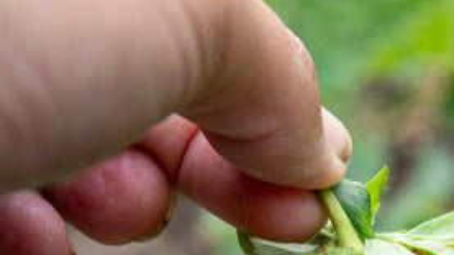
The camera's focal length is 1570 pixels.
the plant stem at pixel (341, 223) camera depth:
24.8 cm
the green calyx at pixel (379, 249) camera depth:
24.5 cm
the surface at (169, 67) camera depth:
21.0 cm
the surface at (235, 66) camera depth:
22.0 cm
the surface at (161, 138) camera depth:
27.7 cm
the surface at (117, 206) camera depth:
27.5 cm
